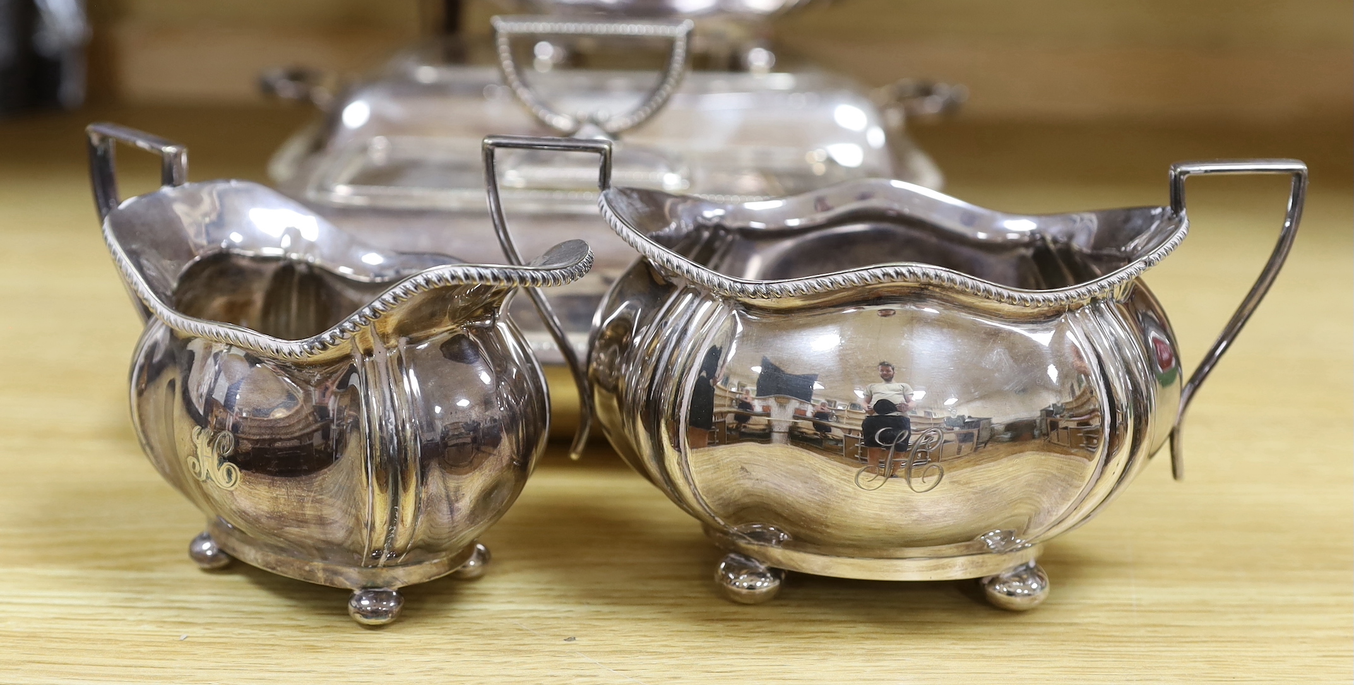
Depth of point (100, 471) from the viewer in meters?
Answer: The camera is 0.606 meters from point (100, 471).
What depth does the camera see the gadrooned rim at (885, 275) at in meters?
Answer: Approximately 0.481 meters.
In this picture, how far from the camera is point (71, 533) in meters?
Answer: Roughly 0.561 meters.
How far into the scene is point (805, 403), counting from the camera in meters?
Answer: Estimated at 0.489 meters.
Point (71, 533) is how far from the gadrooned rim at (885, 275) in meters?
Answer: Around 0.245 meters, point to point.
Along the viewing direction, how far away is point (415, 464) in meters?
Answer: 0.488 meters, roughly.
